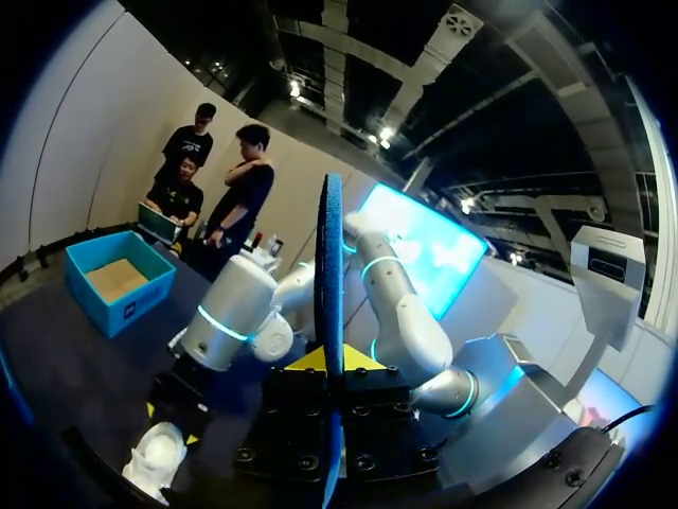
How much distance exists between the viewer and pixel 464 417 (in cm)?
35.2

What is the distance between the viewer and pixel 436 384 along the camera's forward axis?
353 millimetres

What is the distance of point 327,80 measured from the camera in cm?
395.9

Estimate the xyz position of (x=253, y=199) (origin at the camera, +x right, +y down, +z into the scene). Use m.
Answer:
(-0.603, -0.433, 1.501)

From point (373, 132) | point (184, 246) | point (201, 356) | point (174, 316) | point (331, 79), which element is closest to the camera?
point (201, 356)

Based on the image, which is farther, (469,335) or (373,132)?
(373,132)

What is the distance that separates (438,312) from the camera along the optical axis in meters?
1.44

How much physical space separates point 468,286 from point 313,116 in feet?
19.72

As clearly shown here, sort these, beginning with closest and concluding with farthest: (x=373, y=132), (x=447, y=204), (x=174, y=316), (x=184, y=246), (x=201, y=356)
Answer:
(x=201, y=356) → (x=174, y=316) → (x=184, y=246) → (x=373, y=132) → (x=447, y=204)

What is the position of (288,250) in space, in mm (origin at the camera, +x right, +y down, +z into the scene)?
(-499, -93, 2272)

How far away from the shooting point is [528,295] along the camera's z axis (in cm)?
179.4

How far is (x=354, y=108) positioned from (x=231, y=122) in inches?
147.95

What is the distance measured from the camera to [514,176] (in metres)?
3.35

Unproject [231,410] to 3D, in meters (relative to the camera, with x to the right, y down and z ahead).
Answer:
(-0.311, 0.443, 0.494)

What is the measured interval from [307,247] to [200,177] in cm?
159.0

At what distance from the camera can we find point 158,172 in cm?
153.2

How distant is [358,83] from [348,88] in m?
0.42

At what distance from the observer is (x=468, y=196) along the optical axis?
5.19 meters

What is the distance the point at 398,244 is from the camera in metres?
1.67

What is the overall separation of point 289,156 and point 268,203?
0.57 meters

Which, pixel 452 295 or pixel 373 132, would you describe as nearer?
pixel 452 295

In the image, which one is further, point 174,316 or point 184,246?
point 184,246

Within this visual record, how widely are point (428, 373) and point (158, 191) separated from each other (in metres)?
2.23
